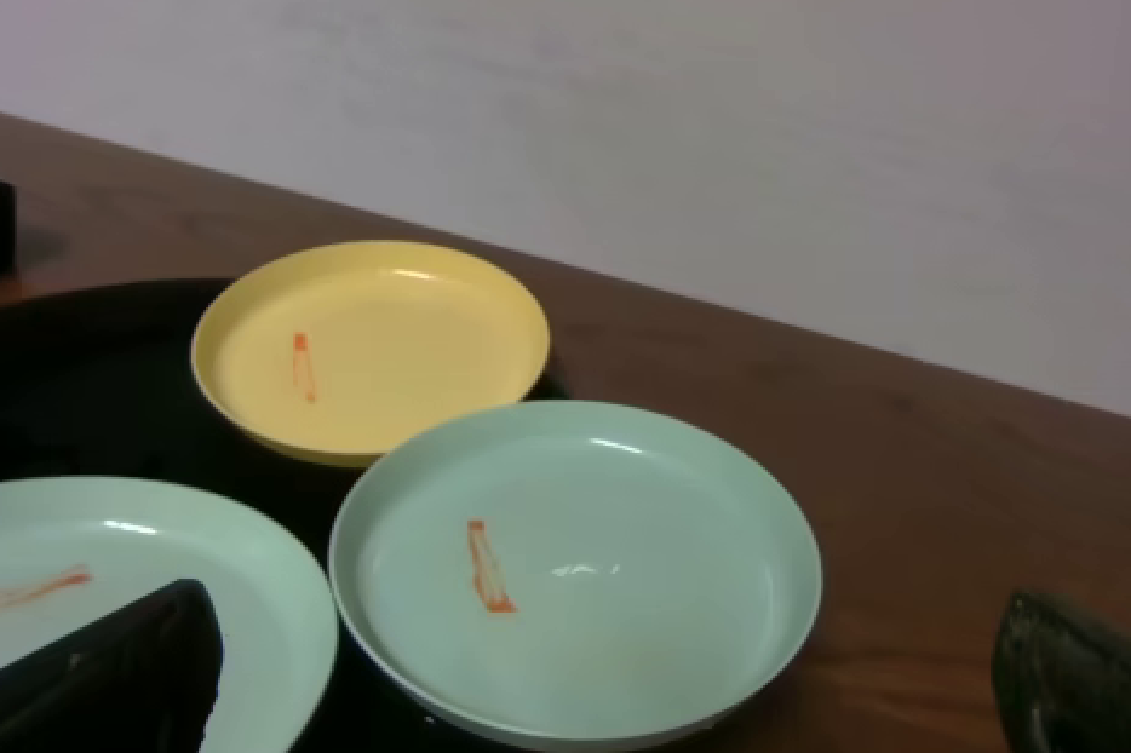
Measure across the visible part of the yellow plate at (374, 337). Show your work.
True size ≈ 17.7 cm
Opposite edges: (215, 406), (515, 281)
Size in the image = sqrt((515 - 215)^2 + (406 - 281)^2) = 325 px
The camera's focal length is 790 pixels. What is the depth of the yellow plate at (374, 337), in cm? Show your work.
Distance = focal length * true size / size in the image = 790 * 17.7 / 325 = 43.0 cm
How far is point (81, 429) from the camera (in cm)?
35.9
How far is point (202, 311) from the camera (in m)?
0.451
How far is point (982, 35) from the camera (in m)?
0.489
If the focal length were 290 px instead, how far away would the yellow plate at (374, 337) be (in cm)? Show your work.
Distance = focal length * true size / size in the image = 290 * 17.7 / 325 = 15.8 cm
